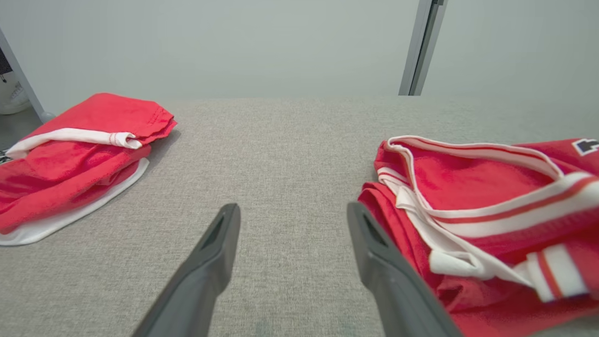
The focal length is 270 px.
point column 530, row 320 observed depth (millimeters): 138
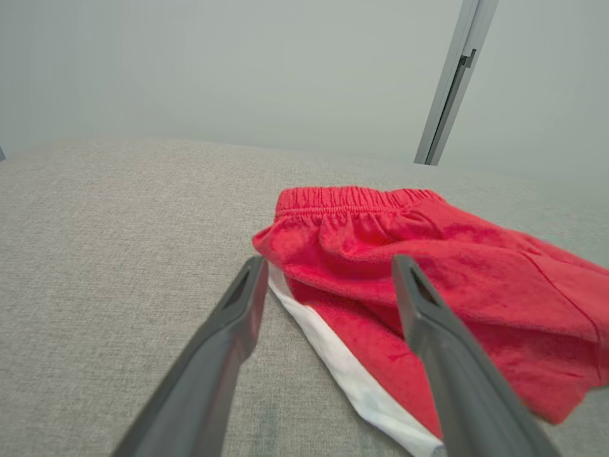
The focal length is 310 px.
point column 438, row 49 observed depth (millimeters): 570
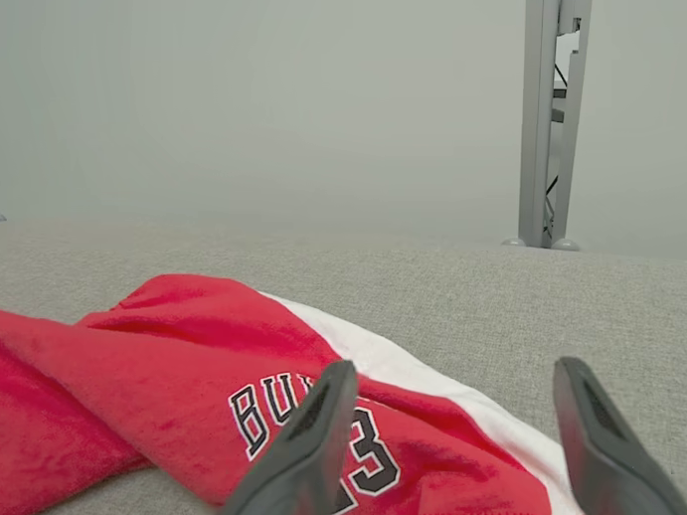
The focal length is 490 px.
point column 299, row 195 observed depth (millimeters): 733
